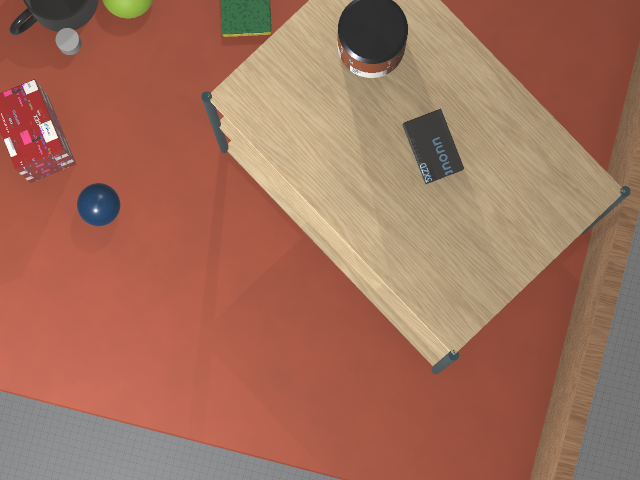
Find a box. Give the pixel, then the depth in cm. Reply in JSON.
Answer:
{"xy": [433, 146], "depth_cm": 276.2}

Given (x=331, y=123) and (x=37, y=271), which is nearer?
(x=331, y=123)

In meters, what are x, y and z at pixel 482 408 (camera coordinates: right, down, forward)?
(0.206, 0.213, 3.235)

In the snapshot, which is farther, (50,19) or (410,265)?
(50,19)

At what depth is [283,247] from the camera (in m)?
3.254

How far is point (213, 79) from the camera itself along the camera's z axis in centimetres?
327.2

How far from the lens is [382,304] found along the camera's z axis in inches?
127.29

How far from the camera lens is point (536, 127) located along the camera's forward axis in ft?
9.144

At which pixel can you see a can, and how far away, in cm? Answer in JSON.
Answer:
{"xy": [372, 37], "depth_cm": 268.5}

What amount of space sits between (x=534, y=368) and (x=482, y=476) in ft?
0.497

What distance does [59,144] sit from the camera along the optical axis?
310.4cm

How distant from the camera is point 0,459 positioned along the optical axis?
13.427 ft

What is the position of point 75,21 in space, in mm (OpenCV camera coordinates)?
(-308, -276, 3228)

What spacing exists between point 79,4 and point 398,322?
1.892 feet

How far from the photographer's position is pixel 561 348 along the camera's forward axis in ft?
10.635

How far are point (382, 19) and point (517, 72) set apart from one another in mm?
614

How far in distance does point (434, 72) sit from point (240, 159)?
0.516 metres

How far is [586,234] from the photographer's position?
128.09 inches

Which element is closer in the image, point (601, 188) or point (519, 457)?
point (601, 188)
